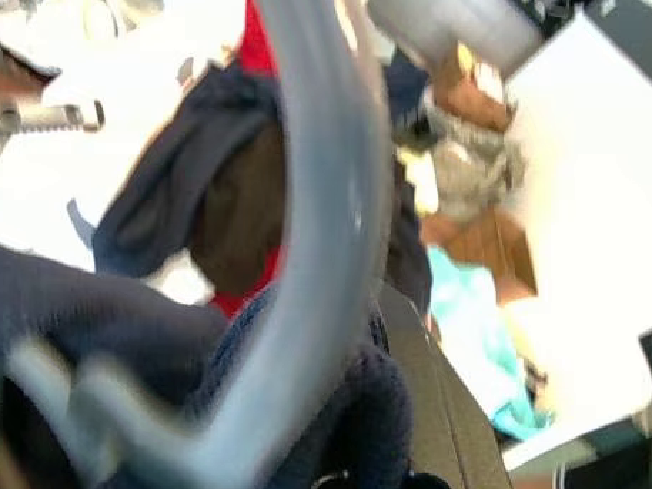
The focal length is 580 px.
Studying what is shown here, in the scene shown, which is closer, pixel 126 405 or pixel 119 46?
pixel 126 405

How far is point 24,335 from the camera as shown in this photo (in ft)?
0.24

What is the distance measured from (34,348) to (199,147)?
463mm

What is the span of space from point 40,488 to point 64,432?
14 mm

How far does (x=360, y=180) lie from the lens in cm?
5.6

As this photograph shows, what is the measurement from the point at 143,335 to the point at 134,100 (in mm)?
515

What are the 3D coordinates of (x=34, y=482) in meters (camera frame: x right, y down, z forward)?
(-0.040, 0.032, 0.078)

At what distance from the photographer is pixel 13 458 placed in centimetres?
7.8

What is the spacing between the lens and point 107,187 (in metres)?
0.54

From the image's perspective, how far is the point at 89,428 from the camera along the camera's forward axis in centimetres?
6.8

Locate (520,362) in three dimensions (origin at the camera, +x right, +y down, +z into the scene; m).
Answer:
(0.299, 0.181, 0.909)

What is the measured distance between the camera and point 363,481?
0.07 m

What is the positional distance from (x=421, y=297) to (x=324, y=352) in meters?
0.61

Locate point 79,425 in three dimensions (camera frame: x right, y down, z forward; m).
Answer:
(-0.030, 0.022, 0.069)

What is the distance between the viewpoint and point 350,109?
0.178 ft

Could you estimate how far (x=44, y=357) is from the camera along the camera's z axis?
0.07 metres

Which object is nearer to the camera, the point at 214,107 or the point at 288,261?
the point at 288,261

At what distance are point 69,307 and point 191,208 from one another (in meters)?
0.43

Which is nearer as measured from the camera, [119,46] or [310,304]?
[310,304]

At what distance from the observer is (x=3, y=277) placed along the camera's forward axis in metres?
0.08

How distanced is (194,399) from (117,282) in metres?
0.03
